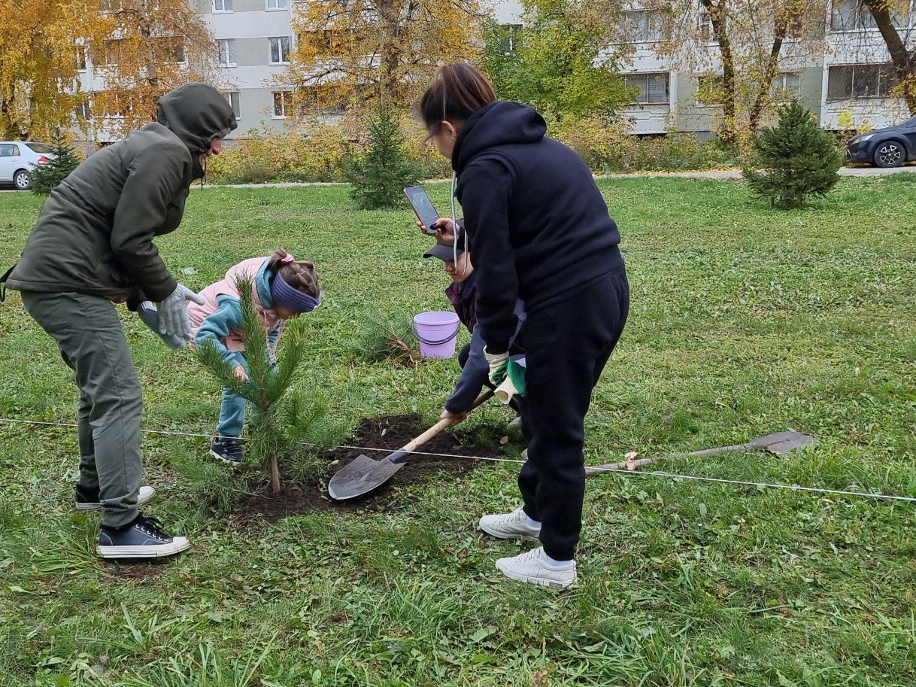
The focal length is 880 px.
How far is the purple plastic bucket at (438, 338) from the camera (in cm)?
504.3
